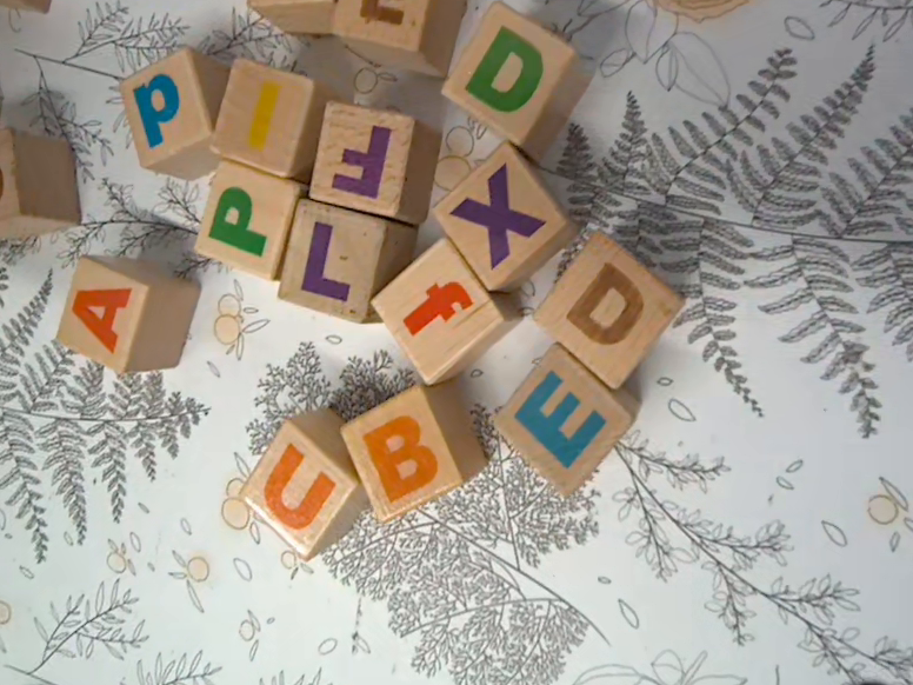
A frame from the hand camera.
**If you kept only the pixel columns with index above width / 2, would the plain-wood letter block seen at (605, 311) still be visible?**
yes

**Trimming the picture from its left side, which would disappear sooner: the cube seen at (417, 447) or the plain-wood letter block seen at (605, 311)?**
the cube

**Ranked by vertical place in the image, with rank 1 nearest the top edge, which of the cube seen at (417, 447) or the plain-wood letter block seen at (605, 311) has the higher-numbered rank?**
the cube

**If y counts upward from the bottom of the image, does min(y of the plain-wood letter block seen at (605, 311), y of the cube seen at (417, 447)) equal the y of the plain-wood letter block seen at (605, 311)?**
no

